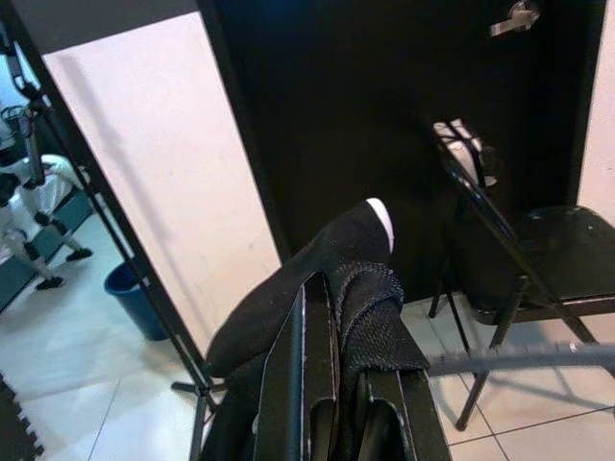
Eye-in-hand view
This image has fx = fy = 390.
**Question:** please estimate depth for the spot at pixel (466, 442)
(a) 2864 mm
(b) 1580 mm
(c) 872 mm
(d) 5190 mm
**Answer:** (c)

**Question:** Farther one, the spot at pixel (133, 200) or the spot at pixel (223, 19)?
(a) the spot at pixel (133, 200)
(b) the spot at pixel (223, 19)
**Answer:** (a)

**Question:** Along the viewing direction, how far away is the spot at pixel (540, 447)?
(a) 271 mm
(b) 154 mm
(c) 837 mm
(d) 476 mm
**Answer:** (c)

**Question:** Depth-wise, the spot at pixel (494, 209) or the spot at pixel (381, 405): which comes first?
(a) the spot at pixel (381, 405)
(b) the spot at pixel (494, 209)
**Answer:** (a)

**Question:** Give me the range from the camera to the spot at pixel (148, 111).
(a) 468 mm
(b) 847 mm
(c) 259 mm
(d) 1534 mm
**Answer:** (b)

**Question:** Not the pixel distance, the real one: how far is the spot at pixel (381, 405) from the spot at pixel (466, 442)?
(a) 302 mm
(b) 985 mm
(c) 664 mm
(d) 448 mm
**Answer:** (b)

